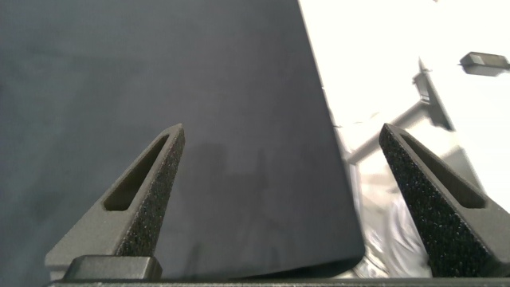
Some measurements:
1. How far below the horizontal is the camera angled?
61°.
